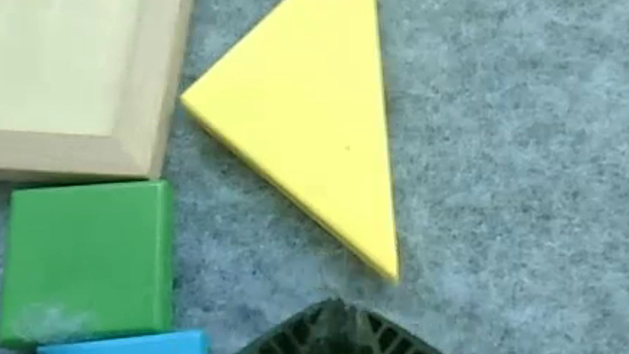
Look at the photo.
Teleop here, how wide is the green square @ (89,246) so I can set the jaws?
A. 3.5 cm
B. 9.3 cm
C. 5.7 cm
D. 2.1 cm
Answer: A.
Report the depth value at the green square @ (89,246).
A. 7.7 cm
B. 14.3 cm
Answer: B.
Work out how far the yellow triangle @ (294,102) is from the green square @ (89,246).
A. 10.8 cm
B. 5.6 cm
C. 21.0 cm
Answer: B.
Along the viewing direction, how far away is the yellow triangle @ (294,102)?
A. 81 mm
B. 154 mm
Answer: B.
